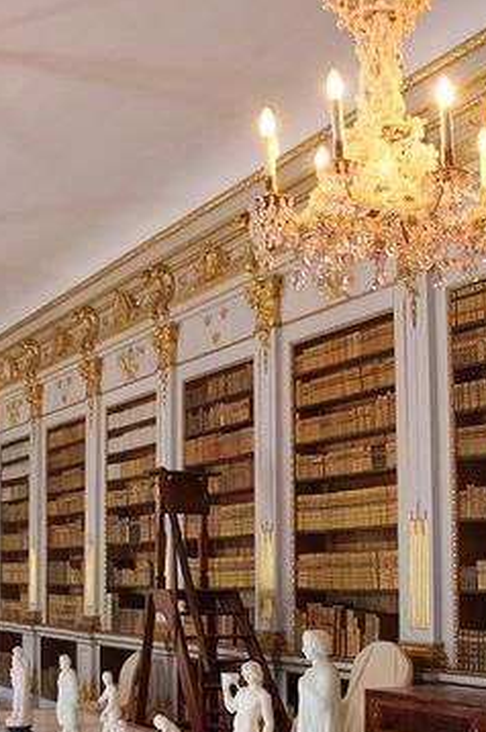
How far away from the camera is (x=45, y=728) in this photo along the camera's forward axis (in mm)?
4917

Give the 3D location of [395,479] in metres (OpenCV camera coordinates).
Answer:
(0.90, 0.67, 7.27)

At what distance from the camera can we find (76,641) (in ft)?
35.8

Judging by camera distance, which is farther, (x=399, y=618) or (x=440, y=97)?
(x=399, y=618)

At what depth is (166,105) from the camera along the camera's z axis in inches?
292

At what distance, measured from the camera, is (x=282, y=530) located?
26.0ft

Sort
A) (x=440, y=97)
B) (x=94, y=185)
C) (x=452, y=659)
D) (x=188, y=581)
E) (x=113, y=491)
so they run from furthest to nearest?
(x=113, y=491)
(x=94, y=185)
(x=188, y=581)
(x=452, y=659)
(x=440, y=97)

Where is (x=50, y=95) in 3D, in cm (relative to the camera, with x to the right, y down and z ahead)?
(-112, -156, 719)

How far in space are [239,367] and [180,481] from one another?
3.16 feet

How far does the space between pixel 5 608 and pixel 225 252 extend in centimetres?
619

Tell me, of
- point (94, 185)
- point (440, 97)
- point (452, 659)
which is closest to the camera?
point (440, 97)

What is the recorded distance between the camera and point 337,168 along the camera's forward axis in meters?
3.65

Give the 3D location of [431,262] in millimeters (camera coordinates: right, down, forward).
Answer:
(600, -326, 3963)

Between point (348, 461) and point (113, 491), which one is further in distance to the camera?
point (113, 491)

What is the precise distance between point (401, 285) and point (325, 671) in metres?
4.38

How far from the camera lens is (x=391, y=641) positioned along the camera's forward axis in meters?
6.82

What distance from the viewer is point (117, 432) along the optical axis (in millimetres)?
10765

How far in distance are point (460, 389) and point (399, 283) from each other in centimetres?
76

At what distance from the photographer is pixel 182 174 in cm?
871

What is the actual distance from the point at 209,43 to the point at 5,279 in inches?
226

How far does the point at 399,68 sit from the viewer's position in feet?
12.8

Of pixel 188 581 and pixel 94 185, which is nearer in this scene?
pixel 188 581

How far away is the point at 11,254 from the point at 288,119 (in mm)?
4022
